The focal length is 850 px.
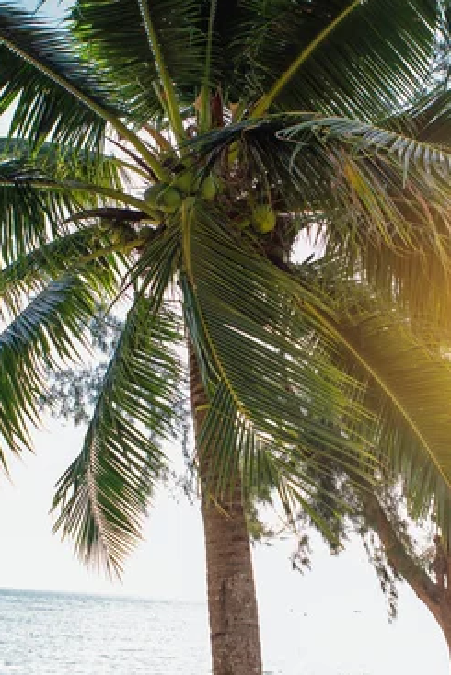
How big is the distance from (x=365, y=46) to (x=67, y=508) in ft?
12.3

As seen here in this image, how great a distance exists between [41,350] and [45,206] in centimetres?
85

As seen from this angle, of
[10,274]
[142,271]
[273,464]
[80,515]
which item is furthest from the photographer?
[80,515]

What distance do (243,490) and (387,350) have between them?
167 cm

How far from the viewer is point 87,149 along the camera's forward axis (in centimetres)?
505

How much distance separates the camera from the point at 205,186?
4301mm

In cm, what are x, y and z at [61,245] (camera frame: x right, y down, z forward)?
(-100, -56, 527)

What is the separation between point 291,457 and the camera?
3.51 metres

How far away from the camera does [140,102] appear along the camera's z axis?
5019mm

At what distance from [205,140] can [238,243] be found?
0.77 metres

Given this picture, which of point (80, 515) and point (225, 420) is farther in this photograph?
point (80, 515)

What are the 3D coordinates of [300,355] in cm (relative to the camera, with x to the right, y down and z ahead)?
(35, 9, 394)

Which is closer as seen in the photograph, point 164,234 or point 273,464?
point 273,464

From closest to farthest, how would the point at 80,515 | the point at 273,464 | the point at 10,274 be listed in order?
1. the point at 273,464
2. the point at 10,274
3. the point at 80,515

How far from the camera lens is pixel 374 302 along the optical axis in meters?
5.19

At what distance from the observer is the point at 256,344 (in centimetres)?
385

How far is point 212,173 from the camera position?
165 inches

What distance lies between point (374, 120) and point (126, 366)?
2052 mm

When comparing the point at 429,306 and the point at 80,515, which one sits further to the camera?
the point at 80,515

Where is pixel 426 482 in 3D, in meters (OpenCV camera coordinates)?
(1.16, 0.84, 4.84)

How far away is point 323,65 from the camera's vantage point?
15.5 ft

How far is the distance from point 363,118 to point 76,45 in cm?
168

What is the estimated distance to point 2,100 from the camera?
489 cm
